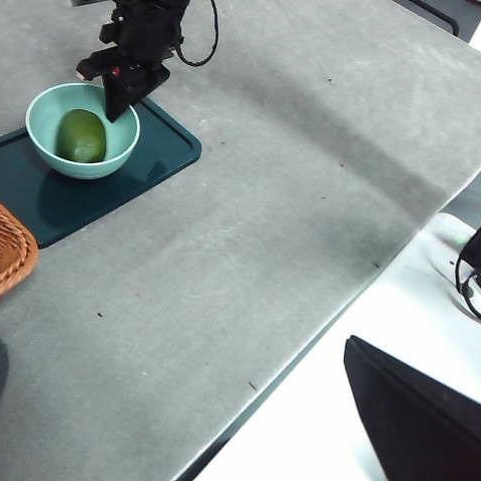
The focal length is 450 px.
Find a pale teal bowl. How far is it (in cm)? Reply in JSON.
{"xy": [44, 114], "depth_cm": 52.2}
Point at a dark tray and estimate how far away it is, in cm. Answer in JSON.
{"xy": [53, 204], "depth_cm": 50.7}
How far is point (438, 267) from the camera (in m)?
0.538
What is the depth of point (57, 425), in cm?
37.8
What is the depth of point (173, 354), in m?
0.429
